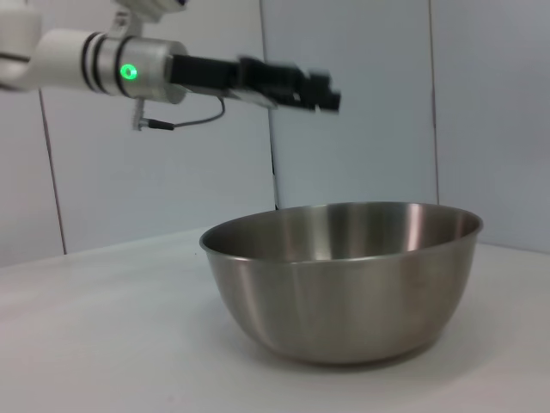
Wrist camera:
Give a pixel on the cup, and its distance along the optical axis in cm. No cup in view, so I can't say.
What is the Euclidean distance between the spot at pixel (446, 353) and the spot at pixel (422, 255) (cm)? roughly 9.5 centimetres
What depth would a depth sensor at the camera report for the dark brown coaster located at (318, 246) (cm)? I don't see the dark brown coaster anywhere in the frame.
Where in the image can you see the bowl? (344, 279)
